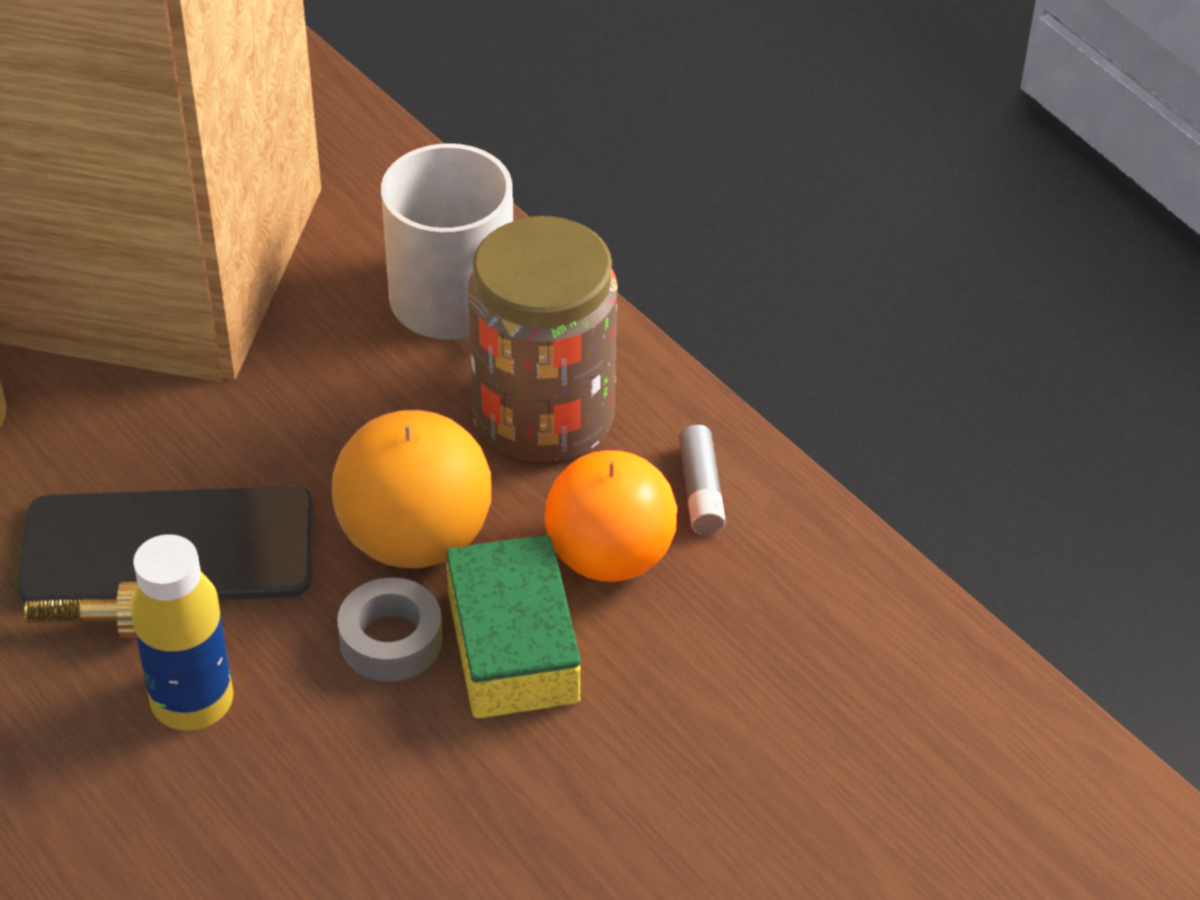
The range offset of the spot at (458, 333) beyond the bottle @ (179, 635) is 0.24 meters.
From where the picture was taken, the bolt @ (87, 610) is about 1.28 meters away.
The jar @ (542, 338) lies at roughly 1.30 meters from the camera.
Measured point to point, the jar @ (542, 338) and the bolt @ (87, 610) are 0.27 meters apart.
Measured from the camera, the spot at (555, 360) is 1.31 meters away.
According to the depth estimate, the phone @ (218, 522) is 1.34 meters from the camera.
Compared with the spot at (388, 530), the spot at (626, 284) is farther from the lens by 1.11 meters.
